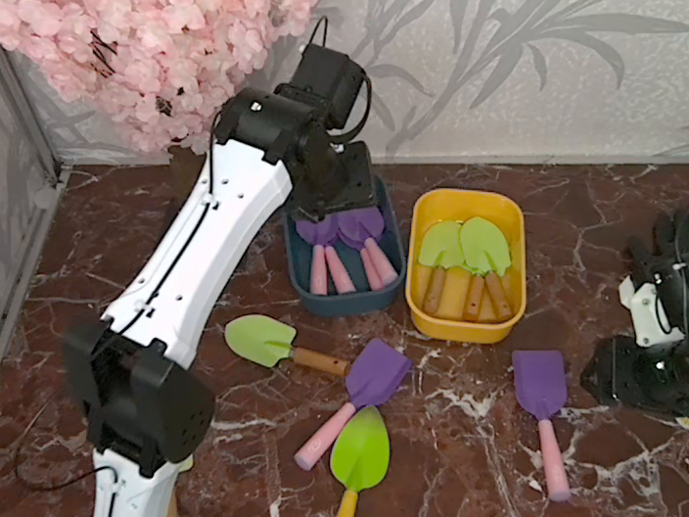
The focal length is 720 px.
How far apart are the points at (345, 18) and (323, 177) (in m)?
0.452
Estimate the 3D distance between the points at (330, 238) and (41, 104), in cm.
52.5
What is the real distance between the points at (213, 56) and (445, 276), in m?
0.469
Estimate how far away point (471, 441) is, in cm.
92.1
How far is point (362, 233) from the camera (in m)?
1.118
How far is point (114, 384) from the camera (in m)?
0.567
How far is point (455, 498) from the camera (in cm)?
87.2
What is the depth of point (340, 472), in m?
0.898
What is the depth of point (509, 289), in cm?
105.1
